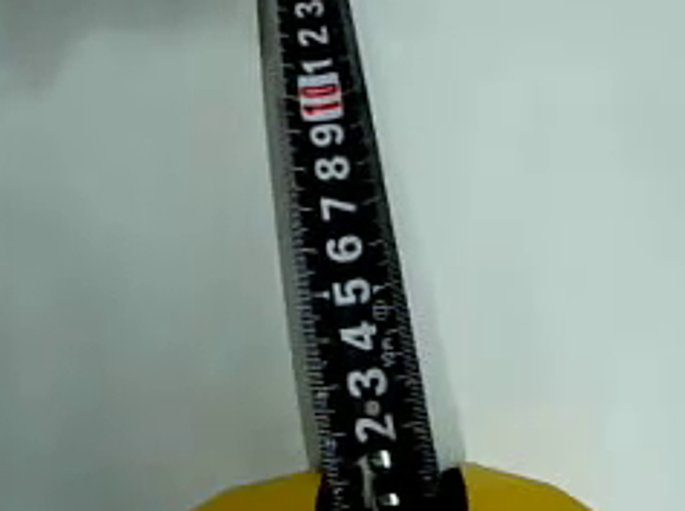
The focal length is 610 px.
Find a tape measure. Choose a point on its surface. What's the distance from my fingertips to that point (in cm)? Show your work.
Where the fingertips would meet: at (408, 445), depth ≈ 12.5 cm
Tape measure: at (356, 344), depth ≈ 11.9 cm
Forward = object depth − fingertip depth = 11.9 − 12.5 = -0.6 cm
Right of the fingertips ≈ -1.1 cm
Down from the fingertips ≈ -2.6 cm
Total distance = √(forward² + right² + down²) = √((-0.6)² + (-1.1)² + (-2.6)²) = 2.9 cm
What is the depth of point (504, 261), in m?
0.146
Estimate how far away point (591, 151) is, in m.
0.157
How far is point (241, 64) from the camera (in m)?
0.171
